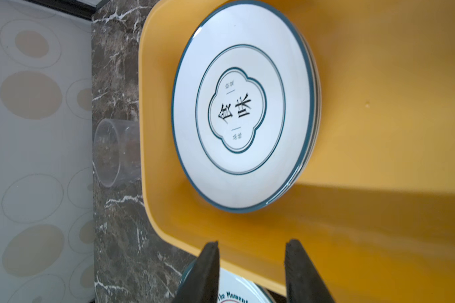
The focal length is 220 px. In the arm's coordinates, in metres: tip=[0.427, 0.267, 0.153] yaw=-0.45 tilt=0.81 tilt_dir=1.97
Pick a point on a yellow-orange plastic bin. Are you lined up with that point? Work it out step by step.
Yellow-orange plastic bin: at (427, 208)
Spot straight below the gripper: (342, 189)
Offset right in the picture ~ 0.059 m
Offset up in the picture ~ -0.005 m
Picture right, in the arm's axes = (cos(yaw), sin(yaw)) = (cos(-0.45), sin(-0.45)) = (0.900, -0.435)
Picture up, in the arm's axes = (-sin(yaw), cos(yaw)) = (0.435, 0.900)
Move = offset right * picture right + offset up * picture up = 0.059 * (0.900, -0.435) + (-0.005) * (0.435, 0.900) = (0.051, -0.030) m
Goal = tip + move = (0.427, 0.267) + (0.051, -0.030) = (0.478, 0.237) m
Distance to move = sqrt(0.051**2 + (-0.030)**2) = 0.059 m
Lined up (within 0.02 m)? 0.059 >= 0.02, so no
